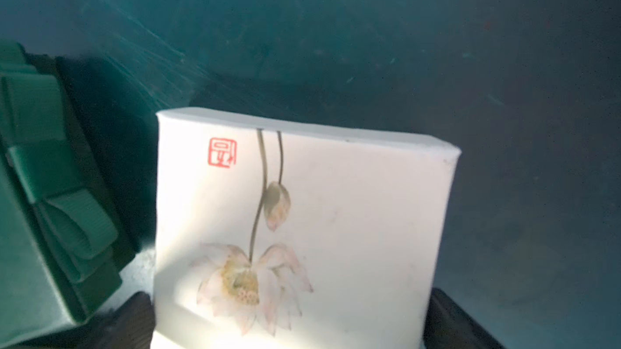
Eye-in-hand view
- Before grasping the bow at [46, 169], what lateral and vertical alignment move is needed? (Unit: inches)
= 2.9 to the left / 1.8 up
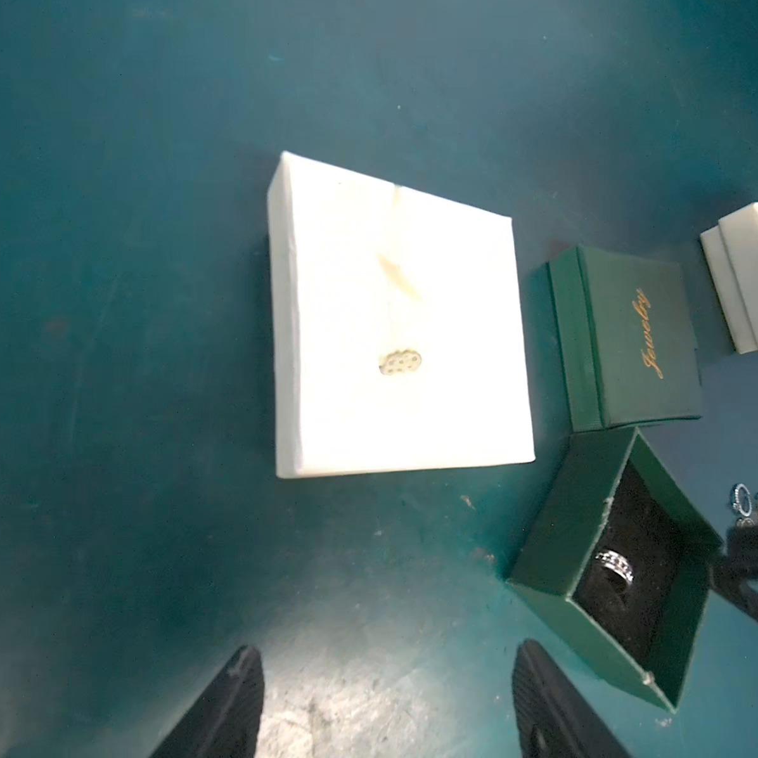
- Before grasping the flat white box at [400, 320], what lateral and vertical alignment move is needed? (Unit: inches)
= 0.1 to the right / 1.9 up
